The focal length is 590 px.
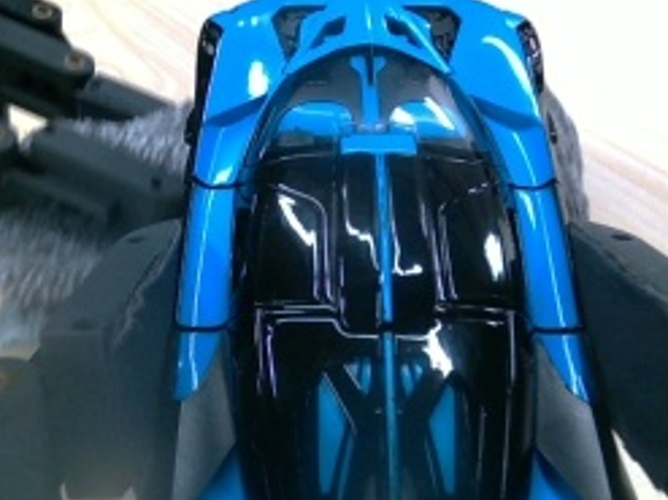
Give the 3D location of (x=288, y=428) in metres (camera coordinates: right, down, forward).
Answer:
(-0.006, 0.023, 0.078)

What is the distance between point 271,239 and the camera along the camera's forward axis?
80mm

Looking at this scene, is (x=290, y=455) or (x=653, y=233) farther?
(x=653, y=233)

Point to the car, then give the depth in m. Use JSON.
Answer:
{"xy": [382, 236], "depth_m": 0.080}

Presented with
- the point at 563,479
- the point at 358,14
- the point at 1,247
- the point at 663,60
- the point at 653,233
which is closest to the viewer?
the point at 563,479

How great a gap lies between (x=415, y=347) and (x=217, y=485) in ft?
0.099

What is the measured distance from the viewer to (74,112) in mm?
151

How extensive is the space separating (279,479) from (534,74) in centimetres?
7.1

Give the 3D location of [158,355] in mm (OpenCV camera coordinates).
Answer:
(-23, 14, 76)

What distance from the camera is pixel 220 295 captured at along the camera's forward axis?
0.260 ft

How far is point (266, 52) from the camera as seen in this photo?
0.313ft

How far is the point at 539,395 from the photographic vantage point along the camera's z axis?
0.263ft

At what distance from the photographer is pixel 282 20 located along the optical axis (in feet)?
0.327

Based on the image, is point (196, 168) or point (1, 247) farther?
point (1, 247)

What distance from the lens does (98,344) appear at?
6.1 centimetres

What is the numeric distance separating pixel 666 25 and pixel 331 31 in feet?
0.786

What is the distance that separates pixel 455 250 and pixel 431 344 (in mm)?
13

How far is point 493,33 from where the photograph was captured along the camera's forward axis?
0.095 m
